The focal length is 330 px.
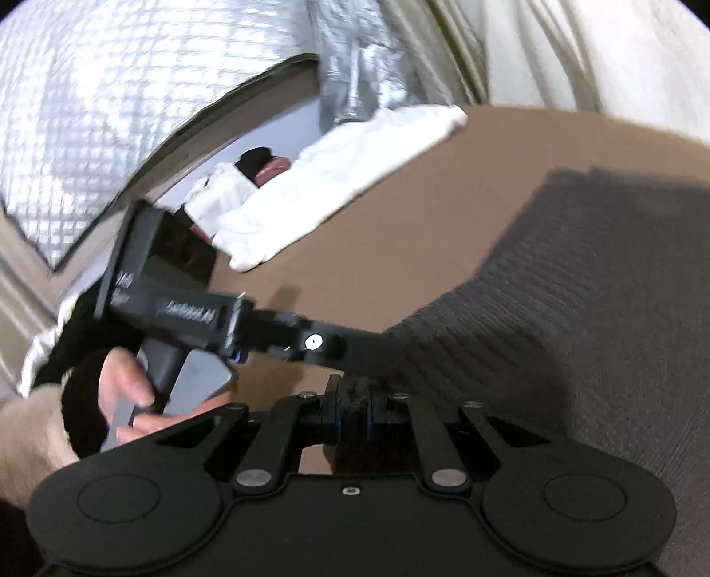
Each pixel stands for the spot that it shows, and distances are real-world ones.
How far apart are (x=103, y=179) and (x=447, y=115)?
1.013 metres

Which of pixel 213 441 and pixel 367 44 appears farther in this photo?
pixel 367 44

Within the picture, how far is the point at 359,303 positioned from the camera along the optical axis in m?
0.325

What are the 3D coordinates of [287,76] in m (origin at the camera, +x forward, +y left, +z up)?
(0.991, 0.235, 0.866)

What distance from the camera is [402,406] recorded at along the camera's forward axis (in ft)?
0.308

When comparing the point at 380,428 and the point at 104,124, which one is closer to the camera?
the point at 380,428

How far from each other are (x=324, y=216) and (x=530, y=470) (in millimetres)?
494

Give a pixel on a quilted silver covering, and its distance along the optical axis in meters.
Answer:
(111, 102), 0.683 meters

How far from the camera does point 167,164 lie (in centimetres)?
96.4

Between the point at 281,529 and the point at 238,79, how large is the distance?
1157mm

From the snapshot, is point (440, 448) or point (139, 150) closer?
point (440, 448)

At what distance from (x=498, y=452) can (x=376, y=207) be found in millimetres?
424

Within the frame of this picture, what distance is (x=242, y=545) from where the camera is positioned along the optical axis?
1.57 inches

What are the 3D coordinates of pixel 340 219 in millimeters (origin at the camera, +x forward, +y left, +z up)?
(481, 15, 133)

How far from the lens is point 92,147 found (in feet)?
2.340

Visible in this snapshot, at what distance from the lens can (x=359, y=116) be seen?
1068mm

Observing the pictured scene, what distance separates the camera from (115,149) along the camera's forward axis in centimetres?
75.7

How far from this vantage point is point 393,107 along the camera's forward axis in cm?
108.0
